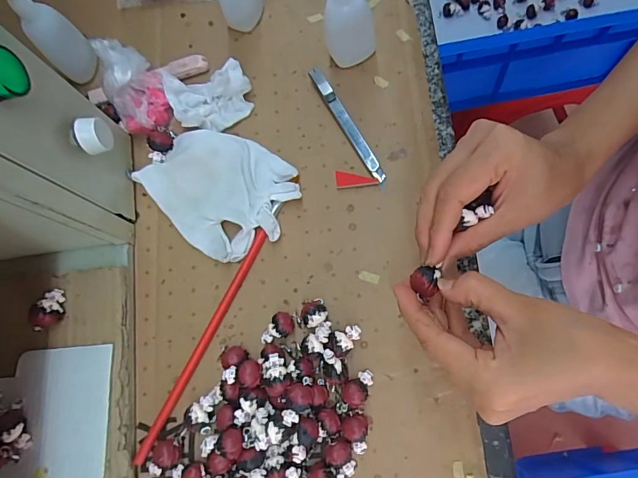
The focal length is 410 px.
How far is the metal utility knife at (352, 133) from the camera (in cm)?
37.0
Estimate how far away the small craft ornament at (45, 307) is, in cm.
31.9
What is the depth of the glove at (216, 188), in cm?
35.5
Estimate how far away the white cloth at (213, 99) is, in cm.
36.3
